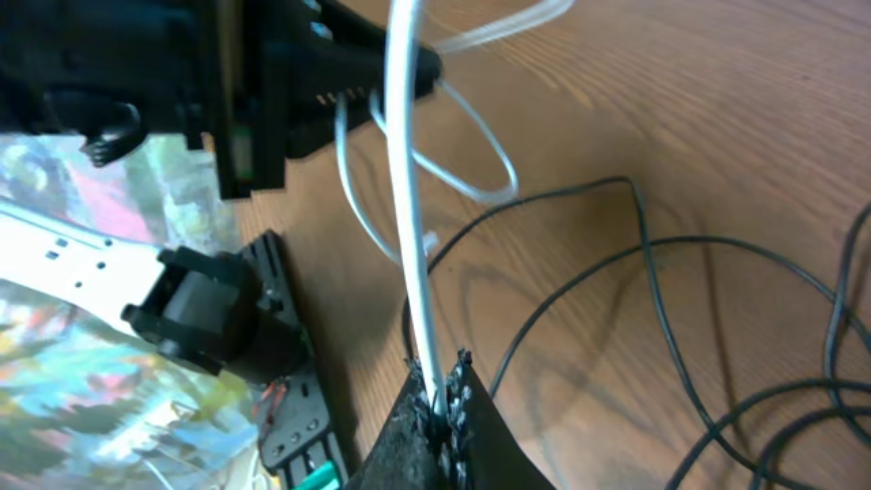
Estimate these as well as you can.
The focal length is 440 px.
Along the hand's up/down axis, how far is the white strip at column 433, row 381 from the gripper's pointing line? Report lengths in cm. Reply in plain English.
The TCP, moving up or down in the tool frame to center on the white strip at column 433, row 381, needs to go 1.2 centimeters up.
